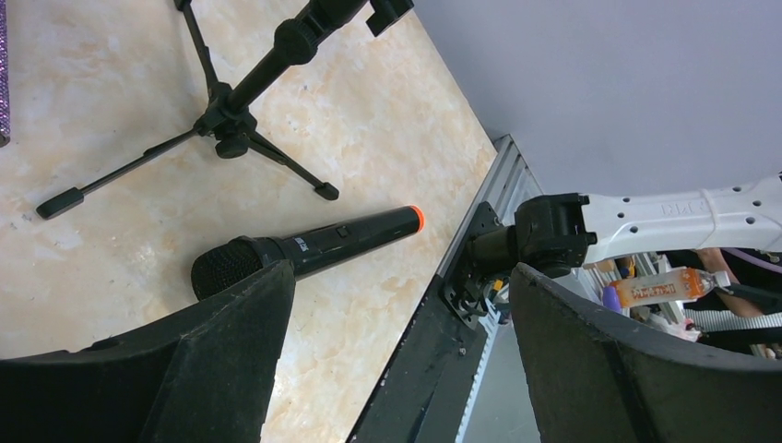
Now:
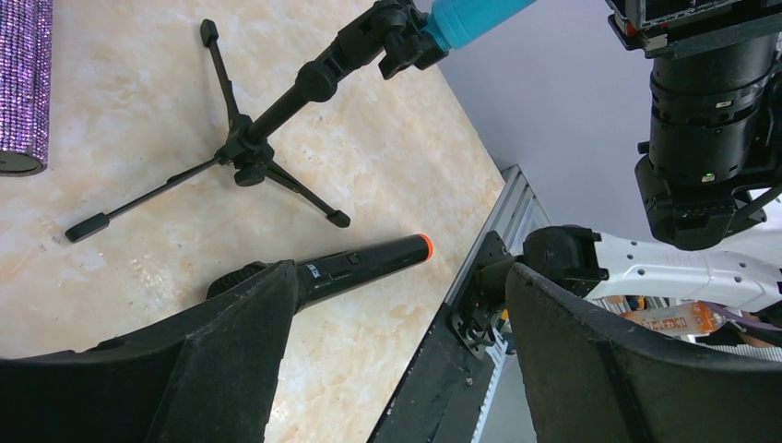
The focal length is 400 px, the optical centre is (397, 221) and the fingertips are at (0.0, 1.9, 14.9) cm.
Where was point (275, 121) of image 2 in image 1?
[255, 88]
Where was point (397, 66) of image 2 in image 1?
[389, 24]
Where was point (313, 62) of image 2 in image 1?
[291, 20]
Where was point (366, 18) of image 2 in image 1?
out of view
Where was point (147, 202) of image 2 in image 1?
[123, 176]
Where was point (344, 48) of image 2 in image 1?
[324, 5]
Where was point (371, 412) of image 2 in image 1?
[364, 383]
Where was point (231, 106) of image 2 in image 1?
[209, 74]
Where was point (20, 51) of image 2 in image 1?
out of view
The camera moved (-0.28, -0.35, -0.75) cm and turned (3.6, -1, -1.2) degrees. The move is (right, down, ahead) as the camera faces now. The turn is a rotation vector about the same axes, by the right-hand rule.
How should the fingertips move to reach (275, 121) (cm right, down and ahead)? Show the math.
Same point in image 1: (255, 88)
Lens distortion: small
With the camera's turn undone = (255, 88) rotated by (-3.6, 1, 1.2) degrees = (268, 113)
Disparity in y = 113 - 121 = -8 px, too small to triangulate
Depth ≈ 27.2 cm
Right of the camera = (x - centre x) * depth / focal length = (275 - 397) * 27.2 / 400 = -8.3 cm
Down from the camera = (y - centre y) * depth / focal length = (121 - 221) * 27.2 / 400 = -6.8 cm
From the fingertips = (right, down, depth) - fingertips = (-8.3, -6.8, 27.2) - (0.0, 1.9, 14.9) = (-8.3, -8.7, 12.3) cm
Between the fingers? no
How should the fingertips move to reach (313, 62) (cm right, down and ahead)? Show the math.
Same point in image 1: (291, 20)
Lens distortion: small
With the camera's turn undone = (291, 20) rotated by (-3.6, 1, 1.2) degrees = (305, 49)
Disparity in y = 49 - 62 = -13 px
Pixels from centre = 49 - 221 = -172 px
Depth = (focal length * move down - pixels from centre * move ahead) / disparity = (400 * (-0.35) - (-172) * (-0.75)) / (-13) = (-140 - 129) / (-13) = -269 / (-13) = 20.7 cm
Right of the camera = (x - centre x) * depth / focal length = (313 - 397) * 20.7 / 400 = -4.3 cm
Down from the camera = (y - centre y) * depth / focal length = (62 - 221) * 20.7 / 400 = -8.2 cm
From the fingertips = (right, down, depth) - fingertips = (-4.3, -8.2, 20.7) - (0.0, 1.9, 14.9) = (-4.3, -10.1, 5.8) cm
Between the fingers? no
